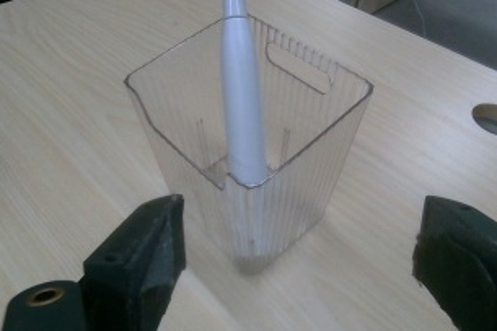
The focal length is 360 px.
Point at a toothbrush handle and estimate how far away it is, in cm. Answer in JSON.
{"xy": [241, 93], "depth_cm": 21.2}
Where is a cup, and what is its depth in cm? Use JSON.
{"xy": [307, 152], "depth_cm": 16.9}
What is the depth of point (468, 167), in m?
0.313
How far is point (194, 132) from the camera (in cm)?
26.3
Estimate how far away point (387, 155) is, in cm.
31.7
